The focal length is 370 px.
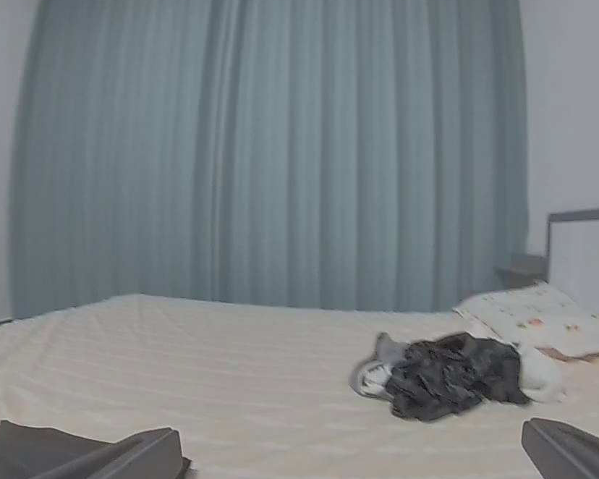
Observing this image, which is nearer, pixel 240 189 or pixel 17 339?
pixel 17 339

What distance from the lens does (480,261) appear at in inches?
73.33

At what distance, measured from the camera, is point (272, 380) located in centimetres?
83.3

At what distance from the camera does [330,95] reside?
6.418 ft

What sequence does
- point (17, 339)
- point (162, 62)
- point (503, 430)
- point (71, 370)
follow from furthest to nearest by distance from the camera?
1. point (162, 62)
2. point (17, 339)
3. point (71, 370)
4. point (503, 430)

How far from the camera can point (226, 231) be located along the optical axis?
207.8 cm

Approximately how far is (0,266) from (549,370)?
311.4 cm

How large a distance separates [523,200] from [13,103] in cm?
341.7

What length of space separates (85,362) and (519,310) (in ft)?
4.286

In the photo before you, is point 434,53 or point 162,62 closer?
point 434,53

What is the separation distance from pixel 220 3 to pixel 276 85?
2.225 feet

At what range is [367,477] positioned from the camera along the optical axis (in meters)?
0.469

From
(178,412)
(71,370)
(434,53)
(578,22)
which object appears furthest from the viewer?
(434,53)

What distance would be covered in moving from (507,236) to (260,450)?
1790 mm

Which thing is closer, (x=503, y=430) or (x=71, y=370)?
(x=503, y=430)

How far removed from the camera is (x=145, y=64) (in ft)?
7.037

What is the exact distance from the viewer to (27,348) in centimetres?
89.4

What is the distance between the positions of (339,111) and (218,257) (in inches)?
40.81

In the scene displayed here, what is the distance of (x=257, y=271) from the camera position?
2.050m

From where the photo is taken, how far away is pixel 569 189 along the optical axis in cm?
133.2

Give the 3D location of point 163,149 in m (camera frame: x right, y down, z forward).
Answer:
(-0.798, -0.523, 2.127)

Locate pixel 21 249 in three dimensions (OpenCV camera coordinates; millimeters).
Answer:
(-1971, 62, 2345)

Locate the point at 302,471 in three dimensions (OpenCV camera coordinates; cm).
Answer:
(-0.1, 33.1, 48.5)
